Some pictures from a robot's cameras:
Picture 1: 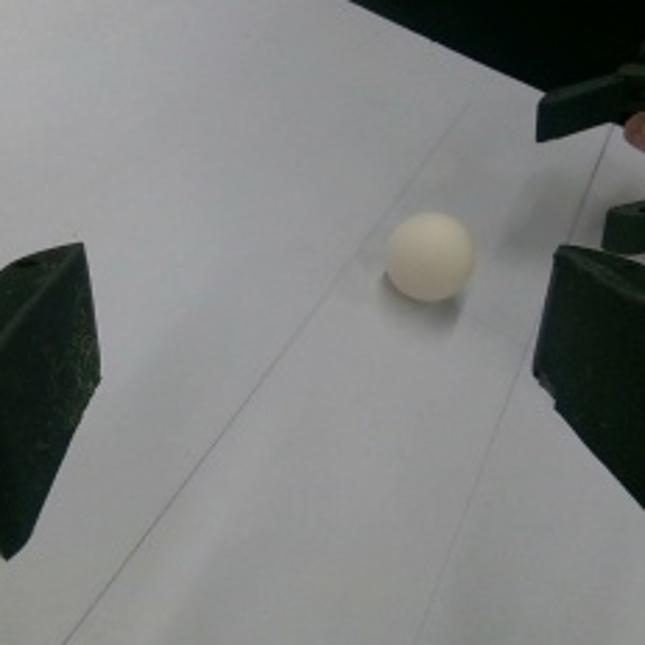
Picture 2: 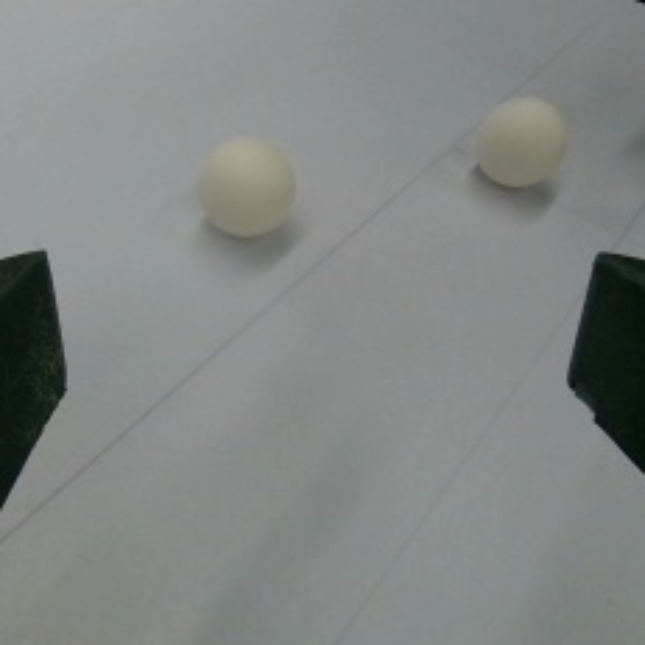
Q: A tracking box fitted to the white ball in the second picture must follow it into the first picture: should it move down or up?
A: down
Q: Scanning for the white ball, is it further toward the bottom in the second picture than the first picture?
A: no
